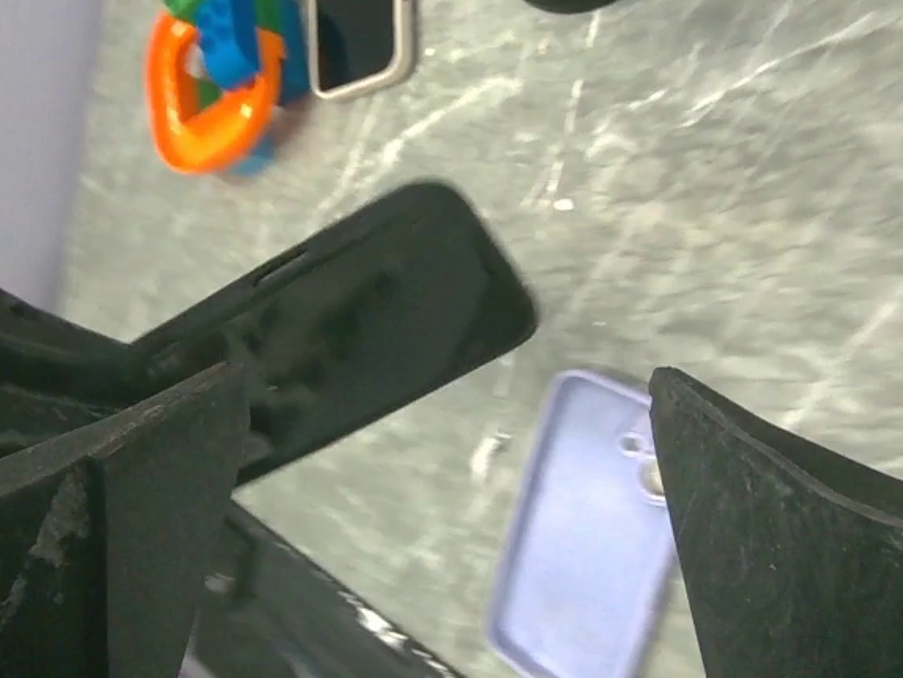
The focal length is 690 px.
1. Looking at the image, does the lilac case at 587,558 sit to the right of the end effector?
Yes
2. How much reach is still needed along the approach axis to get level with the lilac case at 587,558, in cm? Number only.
3.1
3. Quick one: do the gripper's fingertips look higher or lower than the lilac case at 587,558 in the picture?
Higher
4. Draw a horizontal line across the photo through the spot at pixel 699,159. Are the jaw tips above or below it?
Below
